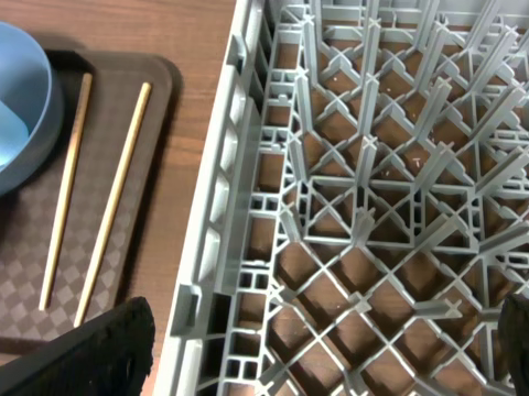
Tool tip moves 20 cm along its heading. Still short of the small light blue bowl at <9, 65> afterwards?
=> yes
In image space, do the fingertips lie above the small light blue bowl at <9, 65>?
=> no
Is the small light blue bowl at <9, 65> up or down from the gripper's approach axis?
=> up
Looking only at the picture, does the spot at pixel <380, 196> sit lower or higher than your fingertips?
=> higher
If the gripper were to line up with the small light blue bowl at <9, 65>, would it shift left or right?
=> left
